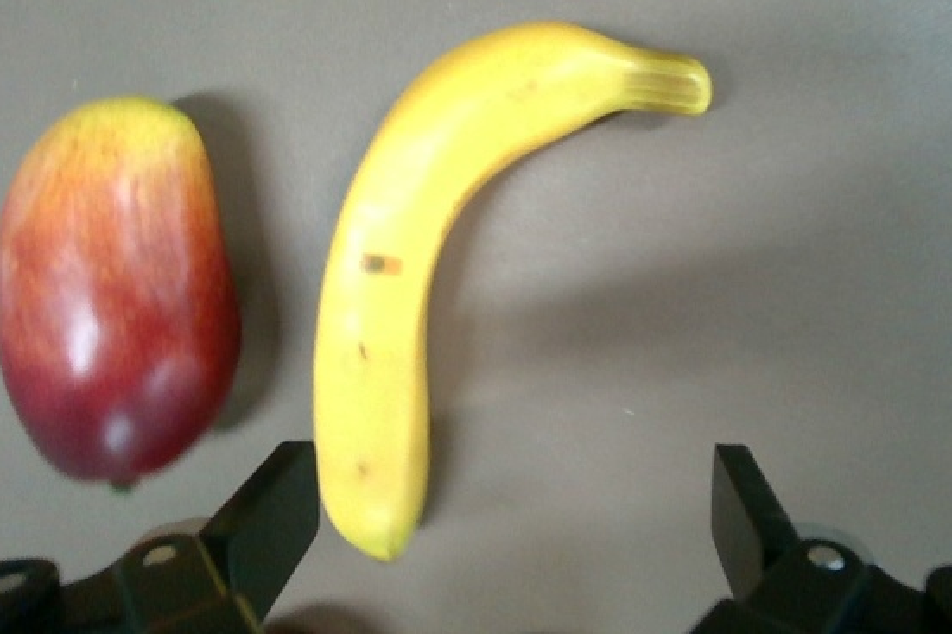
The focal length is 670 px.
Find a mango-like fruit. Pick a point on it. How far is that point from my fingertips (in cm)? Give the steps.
Where the fingertips would meet: at (514, 480), depth ≈ 16.4 cm
Mango-like fruit: at (111, 289), depth ≈ 18.9 cm
Forward = object depth - fingertip depth = 18.9 - 16.4 = 2.5 cm
Right of the fingertips ≈ -11.7 cm
Down from the fingertips ≈ -4.4 cm
Total distance = √(forward² + right² + down²) = √(2.5² + (-11.7)² + (-4.4)²) = 12.7 cm
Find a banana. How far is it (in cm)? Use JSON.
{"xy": [379, 306], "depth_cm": 19.6}
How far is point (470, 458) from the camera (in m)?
0.240
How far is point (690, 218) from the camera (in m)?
0.223
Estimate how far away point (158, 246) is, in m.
0.197
